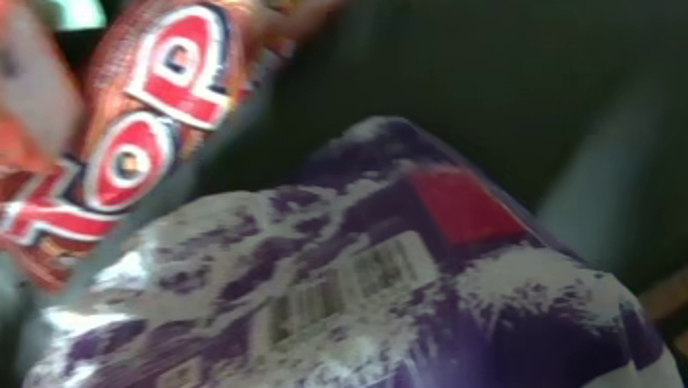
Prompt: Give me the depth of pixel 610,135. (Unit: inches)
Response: 8.2 inches

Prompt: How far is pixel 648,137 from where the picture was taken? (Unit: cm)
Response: 21.0 centimetres

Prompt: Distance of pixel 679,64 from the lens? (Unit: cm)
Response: 20.7 centimetres

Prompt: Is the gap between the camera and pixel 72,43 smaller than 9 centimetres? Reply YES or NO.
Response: NO

